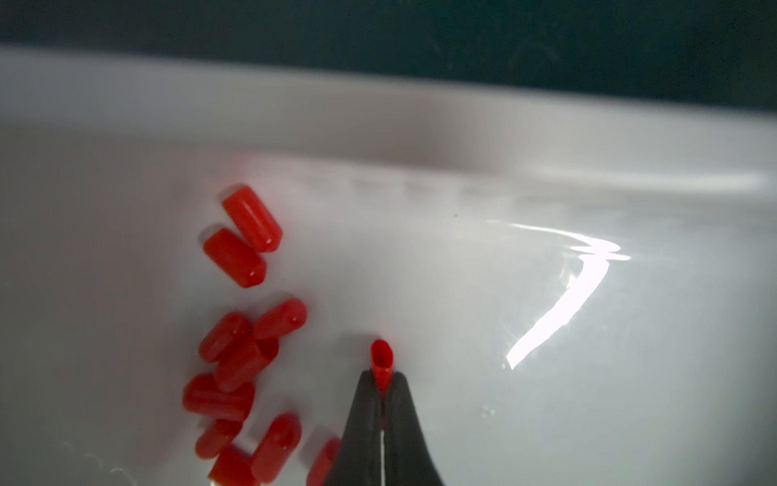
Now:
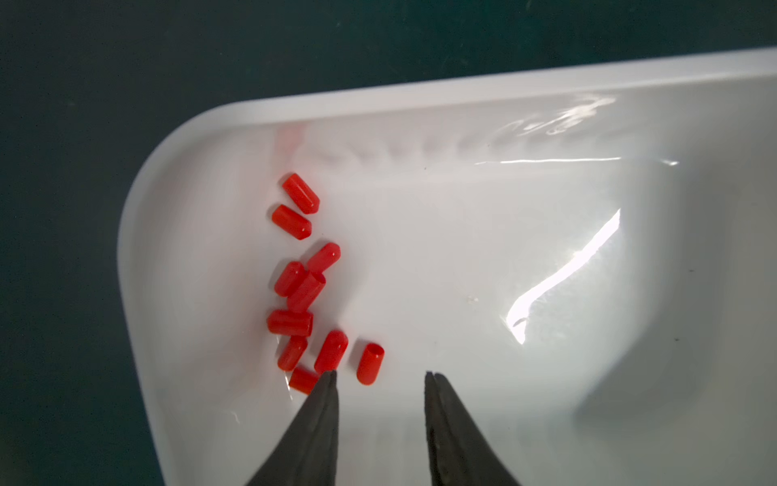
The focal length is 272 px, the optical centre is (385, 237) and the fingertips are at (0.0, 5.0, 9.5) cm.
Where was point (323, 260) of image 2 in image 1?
[279, 323]
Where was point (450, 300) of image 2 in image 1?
[458, 407]
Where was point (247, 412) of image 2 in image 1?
out of view
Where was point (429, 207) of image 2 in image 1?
[454, 275]
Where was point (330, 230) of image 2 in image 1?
[297, 277]
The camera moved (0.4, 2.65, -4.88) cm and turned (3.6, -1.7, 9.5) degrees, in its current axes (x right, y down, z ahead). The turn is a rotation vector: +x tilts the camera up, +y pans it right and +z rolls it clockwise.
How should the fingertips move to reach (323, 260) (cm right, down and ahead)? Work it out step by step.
Match in image 1: (279, 323)
Lens distortion: small
With the camera's turn undone = (279, 323) rotated by (-3.6, 1.7, -9.5) degrees = (303, 357)
Shift in y = 357 - 260 = 97 px
Pixels from centre = 357 - 237 = 120 px
Depth = (focal length * move down - pixels from centre * move ahead) / shift = (272 * 2.65 - 120 * (-4.88)) / 97 = (720.8 - (-585.6)) / 97 = 1306.4 / 97 = 13.5 cm
Right of the camera = (x - centre x) * depth / focal length = (323 - 385) * 13.5 / 272 = -3.1 cm
Down from the camera = (y - centre y) * depth / focal length = (260 - 237) * 13.5 / 272 = 1.1 cm
From the fingertips = (right, down, depth) - fingertips = (-3.1, 1.1, 13.5) - (0.0, 5.0, 9.5) = (-3.1, -3.9, 4.0) cm
Between the fingers? no
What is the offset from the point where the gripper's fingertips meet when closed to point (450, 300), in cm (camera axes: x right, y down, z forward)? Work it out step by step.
Match in image 1: (458, 407)
Lens distortion: small
With the camera's turn undone = (458, 407) rotated by (-3.6, 1.7, -9.5) degrees = (500, 417)
Shift in y = 417 - 300 = 117 px
Pixels from centre = 417 - 237 = 180 px
Depth = (focal length * move down - pixels from centre * move ahead) / shift = (272 * 2.65 - 180 * (-4.88)) / 117 = (720.8 - (-878.4)) / 117 = 1599.2 / 117 = 13.7 cm
Right of the camera: about 3.3 cm
Down from the camera: about 3.0 cm
From the fingertips = (right, down, depth) - fingertips = (3.3, 3.0, 13.7) - (0.0, 5.0, 9.5) = (3.3, -2.0, 4.2) cm
Between the fingers? no
